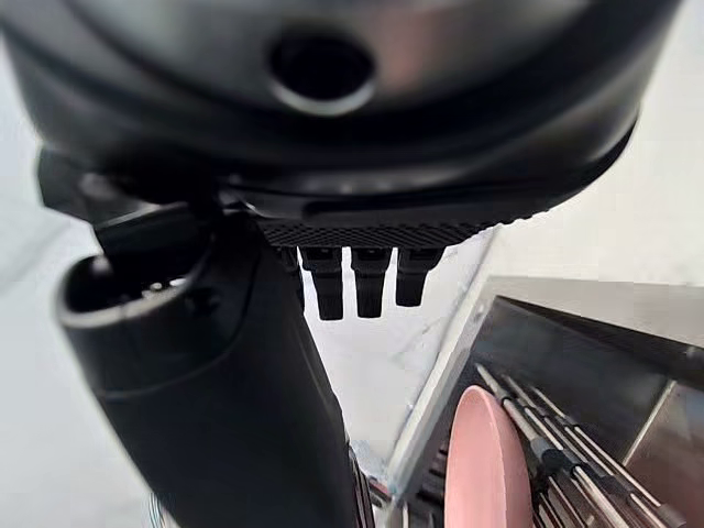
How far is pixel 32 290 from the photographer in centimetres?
55.0

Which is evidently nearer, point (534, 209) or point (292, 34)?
point (292, 34)

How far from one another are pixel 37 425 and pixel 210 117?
80.4cm

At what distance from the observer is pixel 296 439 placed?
2.86 inches

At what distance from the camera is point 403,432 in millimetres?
641

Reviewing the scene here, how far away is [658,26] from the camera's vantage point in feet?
0.138

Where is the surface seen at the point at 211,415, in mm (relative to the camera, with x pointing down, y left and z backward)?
(25, 25, -60)

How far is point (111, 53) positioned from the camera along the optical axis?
41 mm

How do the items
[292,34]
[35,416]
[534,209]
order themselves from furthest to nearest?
[35,416], [534,209], [292,34]

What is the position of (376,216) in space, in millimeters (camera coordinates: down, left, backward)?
(-12, -5, -64)

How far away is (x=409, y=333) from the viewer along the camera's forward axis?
623 mm

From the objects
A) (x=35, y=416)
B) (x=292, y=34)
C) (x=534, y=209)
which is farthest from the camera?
(x=35, y=416)

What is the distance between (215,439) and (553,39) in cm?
8.2

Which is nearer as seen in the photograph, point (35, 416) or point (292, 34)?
point (292, 34)

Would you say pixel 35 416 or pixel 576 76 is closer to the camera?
pixel 576 76

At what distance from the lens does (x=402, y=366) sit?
24.89 inches

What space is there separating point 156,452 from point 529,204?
8.3 centimetres

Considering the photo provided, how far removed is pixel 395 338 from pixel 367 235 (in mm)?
566

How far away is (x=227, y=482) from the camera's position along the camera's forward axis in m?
0.067

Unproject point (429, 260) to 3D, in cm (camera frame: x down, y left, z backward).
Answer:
(-0.6, -3.1, -13.2)

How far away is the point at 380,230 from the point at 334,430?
0.174 ft

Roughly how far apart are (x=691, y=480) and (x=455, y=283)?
1.387 ft

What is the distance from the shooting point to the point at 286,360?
6.9 cm
